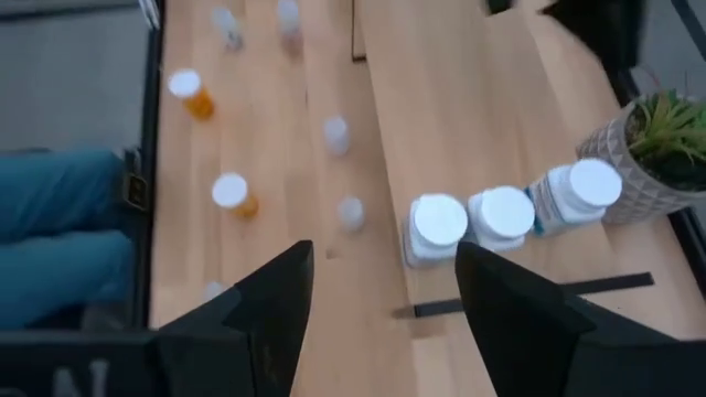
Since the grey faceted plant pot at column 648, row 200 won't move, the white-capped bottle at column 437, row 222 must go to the right in the image to meet it.
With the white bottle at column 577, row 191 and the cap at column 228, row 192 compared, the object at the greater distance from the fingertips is the cap.
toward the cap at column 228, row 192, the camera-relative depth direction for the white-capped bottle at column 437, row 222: farther
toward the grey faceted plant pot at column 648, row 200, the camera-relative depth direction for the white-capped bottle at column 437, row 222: farther
